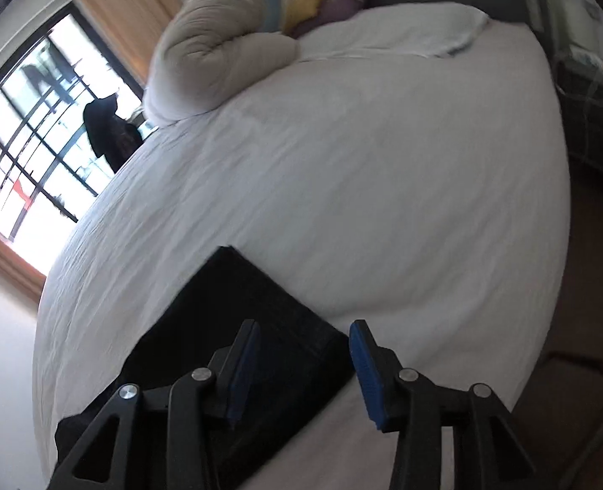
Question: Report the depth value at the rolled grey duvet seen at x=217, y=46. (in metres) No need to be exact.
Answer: It's about 0.62 metres away.

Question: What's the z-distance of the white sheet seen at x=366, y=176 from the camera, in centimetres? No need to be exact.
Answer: About 28 centimetres.

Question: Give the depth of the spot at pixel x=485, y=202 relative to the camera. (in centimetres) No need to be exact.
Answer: Estimated at 20 centimetres.

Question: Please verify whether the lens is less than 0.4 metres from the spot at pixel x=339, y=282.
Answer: Yes.

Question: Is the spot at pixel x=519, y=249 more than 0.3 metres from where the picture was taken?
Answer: No.

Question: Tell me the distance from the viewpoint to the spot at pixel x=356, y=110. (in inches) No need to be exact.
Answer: I'd say 15 inches.

